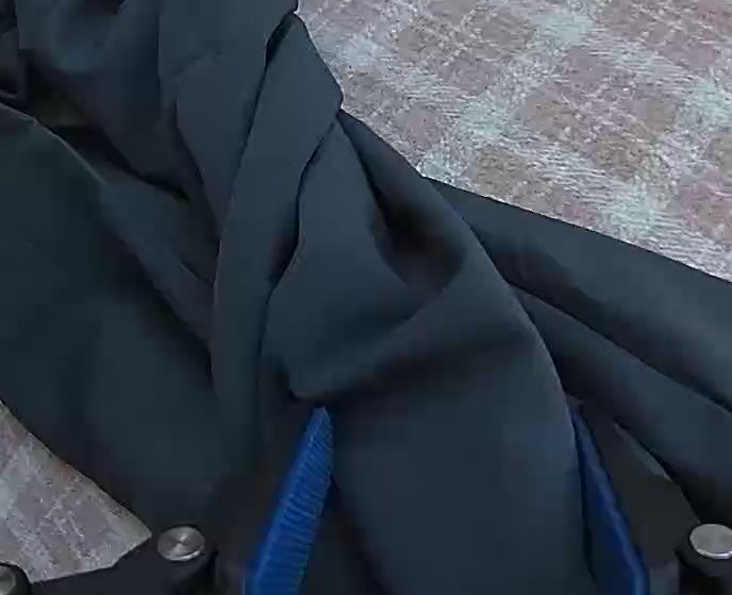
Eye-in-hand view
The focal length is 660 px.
Determine whether the trousers at x=122, y=176 is positioned at a distance of less than 30 cm from the camera. Answer yes or no.
Answer: Yes.
Can you see whether the spot at pixel x=595, y=46 or the spot at pixel x=651, y=521 is farther from the camera?
Answer: spot at pixel x=595, y=46
Ranking the spot at pixel x=517, y=517 and the spot at pixel x=205, y=99 by distance from the camera, which comes out farther?
Answer: spot at pixel x=205, y=99
How far are the trousers at x=122, y=176 and the spot at pixel x=451, y=242 from each other (cm)?
Answer: 10.7
What's the depth to the spot at pixel x=331, y=359 (cm)?
Answer: 12.9
How far into the scene is the spot at pixel x=451, y=242, counting from the camera (cm)?
Answer: 12.9
What depth does the camera see the spot at pixel x=414, y=358 at (cm)?
Answer: 12.3
